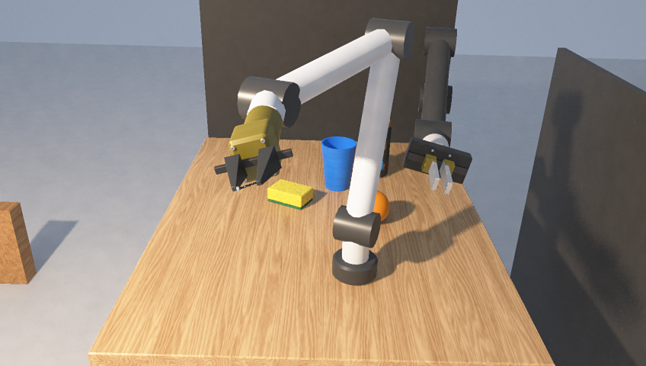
**camera to the cup seen at (337, 162) distance pls
Report lengths in centimetres. Answer in JSON.**
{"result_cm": 124.0}

**Work out how far the sponge seen at (290, 194) is from the camera's viewpoint. Report lengths in centimetres. Answer in JSON.**
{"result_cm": 119.1}

**Does point (315, 152) lie beyond 60 centimeters of the camera? Answer in JSON.**
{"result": true}

**Would you say point (382, 195) sits under 55 centimeters away from the camera? Answer in JSON.**
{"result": false}

